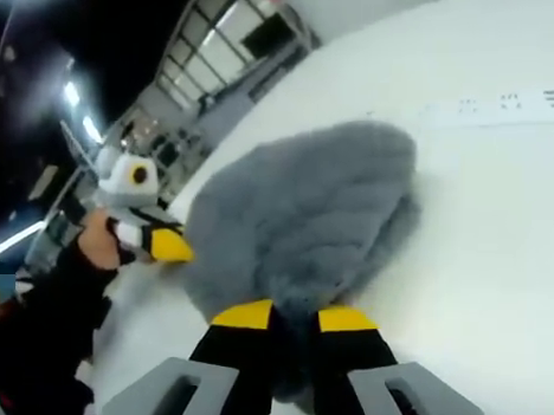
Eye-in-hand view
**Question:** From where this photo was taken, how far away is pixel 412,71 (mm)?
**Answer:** I'd estimate 261 millimeters.

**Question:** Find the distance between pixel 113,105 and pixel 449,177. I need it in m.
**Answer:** It comes to 6.289 meters.

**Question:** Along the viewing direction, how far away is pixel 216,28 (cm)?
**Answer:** About 339.2 centimeters.

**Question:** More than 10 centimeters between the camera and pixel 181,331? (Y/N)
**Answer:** Y.

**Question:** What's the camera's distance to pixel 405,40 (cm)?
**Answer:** 34.6 centimeters or so.

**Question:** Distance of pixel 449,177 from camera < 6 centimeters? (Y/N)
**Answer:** N.

